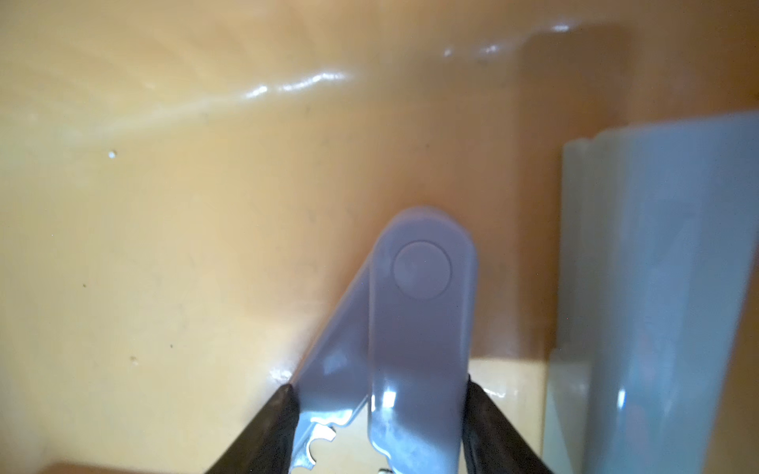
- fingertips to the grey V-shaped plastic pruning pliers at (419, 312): 1.1 centimeters to the right, 4.0 centimeters up, 0.5 centimeters back
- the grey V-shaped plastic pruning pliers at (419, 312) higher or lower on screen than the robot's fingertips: higher
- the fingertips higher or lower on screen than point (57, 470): higher
